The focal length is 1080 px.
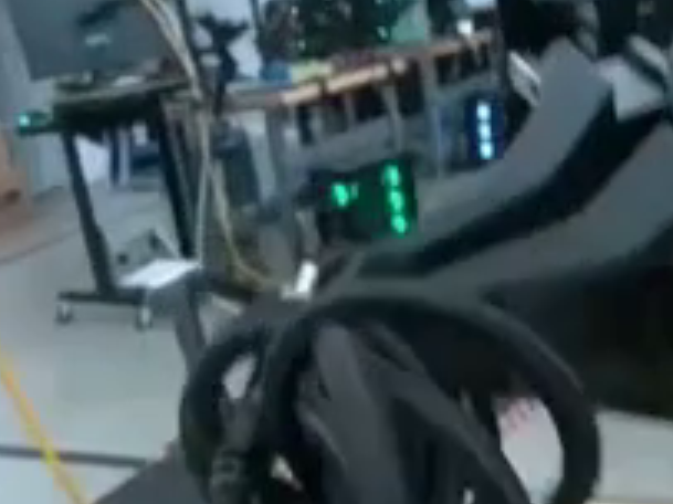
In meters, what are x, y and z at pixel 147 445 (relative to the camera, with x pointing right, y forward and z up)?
(-0.564, 3.194, -0.584)

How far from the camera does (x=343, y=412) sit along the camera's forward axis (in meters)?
0.148

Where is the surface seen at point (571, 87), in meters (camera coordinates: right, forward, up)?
(0.050, 0.230, 0.034)

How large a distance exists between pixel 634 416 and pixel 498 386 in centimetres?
3.7

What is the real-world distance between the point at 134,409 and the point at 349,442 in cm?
347.6

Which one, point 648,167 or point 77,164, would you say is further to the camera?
point 77,164

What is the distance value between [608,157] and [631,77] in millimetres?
24

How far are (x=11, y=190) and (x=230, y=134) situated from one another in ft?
6.782

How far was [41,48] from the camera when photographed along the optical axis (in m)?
4.349

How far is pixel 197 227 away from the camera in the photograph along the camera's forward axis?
184.37 inches

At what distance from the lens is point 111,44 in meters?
4.458

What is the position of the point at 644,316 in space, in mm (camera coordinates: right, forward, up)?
(59, 204, -13)

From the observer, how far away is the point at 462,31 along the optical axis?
6.011 m

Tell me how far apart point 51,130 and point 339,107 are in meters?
1.517

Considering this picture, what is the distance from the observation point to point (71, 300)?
483.2 centimetres

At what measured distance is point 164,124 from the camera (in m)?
4.531

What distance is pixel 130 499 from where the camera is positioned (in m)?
2.814

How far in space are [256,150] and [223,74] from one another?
14.10 inches

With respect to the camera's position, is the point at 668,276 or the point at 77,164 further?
the point at 77,164

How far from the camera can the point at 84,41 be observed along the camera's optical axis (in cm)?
441.7
